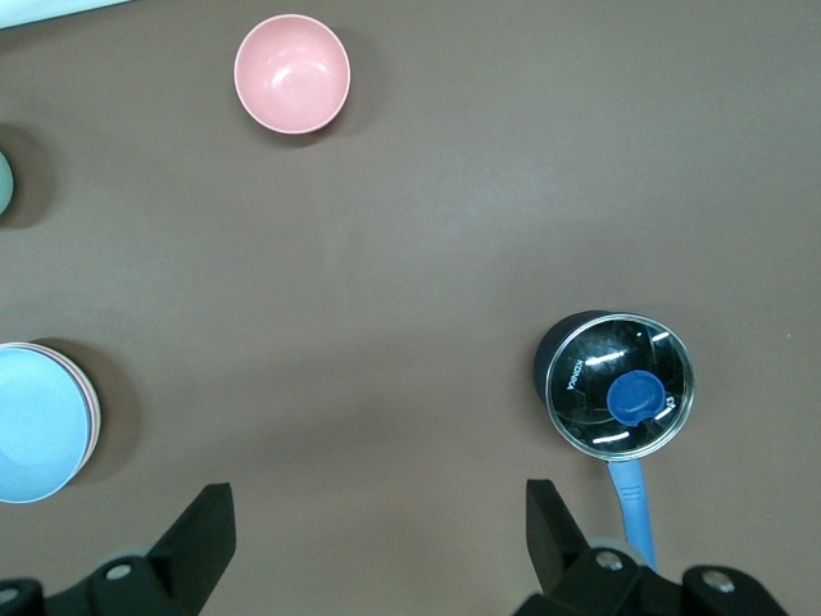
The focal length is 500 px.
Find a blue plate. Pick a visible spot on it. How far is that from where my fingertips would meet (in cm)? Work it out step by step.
Where the fingertips would meet: pixel (381, 490), depth: about 16.4 cm
Blue plate: pixel (37, 424), depth: about 64.5 cm
Forward = object depth - fingertip depth = 64.5 - 16.4 = 48.1 cm
Right of the fingertips: about -48.3 cm
Down from the fingertips: about 9.0 cm
Straight-line distance = sqrt(forward^2 + right^2 + down^2) = sqrt(48.1^2 + (-48.3)^2 + 9.0^2) = 68.8 cm
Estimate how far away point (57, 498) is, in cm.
68.3
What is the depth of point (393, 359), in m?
0.66
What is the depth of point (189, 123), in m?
0.64
